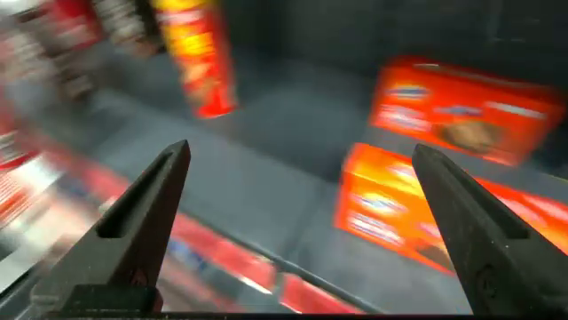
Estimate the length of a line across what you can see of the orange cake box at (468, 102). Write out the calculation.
Physical size ~ 10.3 cm
Edges: (458, 149), (476, 71)
Apparent size = sqrt((476 - 458)**2 + (149 - 71)**2) = 80 px
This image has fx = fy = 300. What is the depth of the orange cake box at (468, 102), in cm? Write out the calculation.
Distance = focal length * physical size / apparent size = 300 * 10.3 / 80 = 38.6 cm
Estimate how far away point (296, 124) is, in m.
0.442
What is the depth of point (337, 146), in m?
0.412
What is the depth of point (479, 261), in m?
0.083
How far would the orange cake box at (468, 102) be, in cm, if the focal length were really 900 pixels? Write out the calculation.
Distance = focal length * physical size / apparent size = 900 * 10.3 / 80 = 115.9 cm
